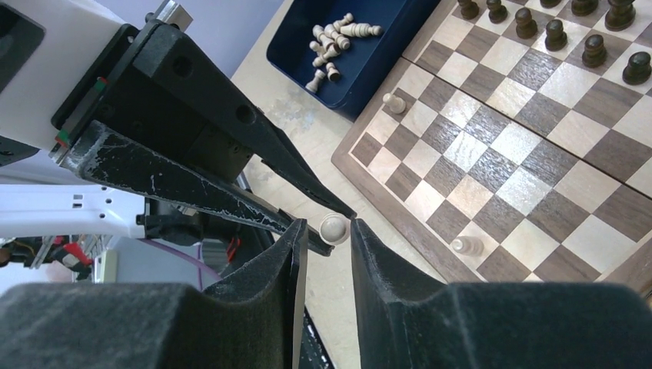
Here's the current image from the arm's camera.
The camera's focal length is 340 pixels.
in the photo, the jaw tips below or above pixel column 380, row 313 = above
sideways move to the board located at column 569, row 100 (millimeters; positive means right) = +190
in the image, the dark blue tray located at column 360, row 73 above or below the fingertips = above
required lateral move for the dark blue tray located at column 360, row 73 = right
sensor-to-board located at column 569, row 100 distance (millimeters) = 262
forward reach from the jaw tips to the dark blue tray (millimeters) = 241
